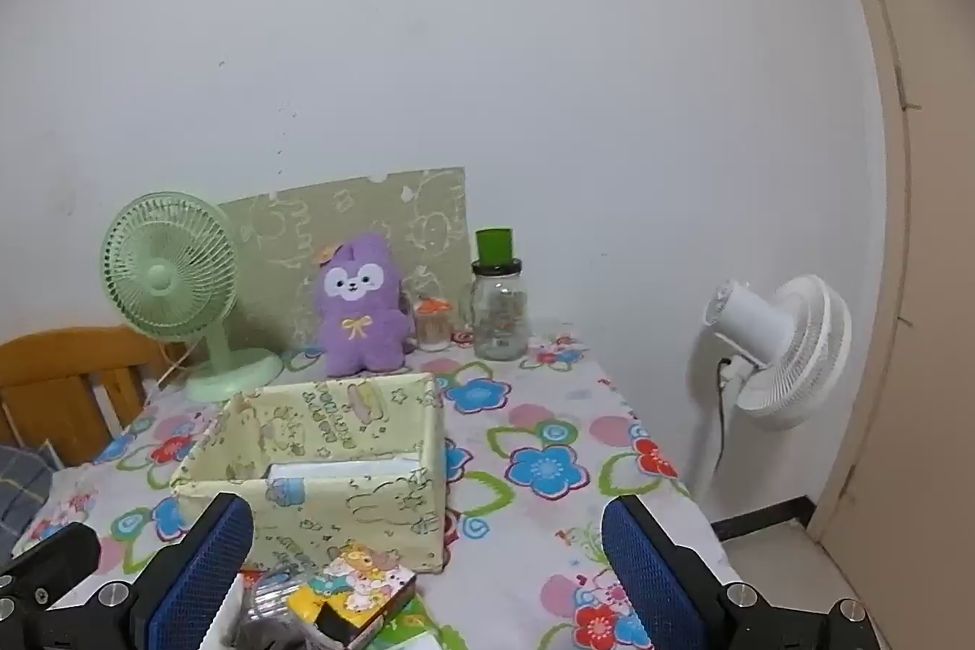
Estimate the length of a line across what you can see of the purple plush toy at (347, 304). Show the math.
True span ≈ 12.6 cm
Opposite edges: (316, 308), (398, 300)
Apparent span = sqrt((398 - 316)^2 + (308 - 300)^2) = 82 px
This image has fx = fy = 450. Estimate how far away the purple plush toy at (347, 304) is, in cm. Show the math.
Depth = focal length * true span / apparent span = 450 * 12.6 / 82 = 69.1 cm
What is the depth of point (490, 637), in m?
0.259
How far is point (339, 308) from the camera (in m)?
0.653
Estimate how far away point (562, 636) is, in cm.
25.1
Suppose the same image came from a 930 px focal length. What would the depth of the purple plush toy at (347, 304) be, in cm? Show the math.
Depth = focal length * true span / apparent span = 930 * 12.6 / 82 = 142.9 cm
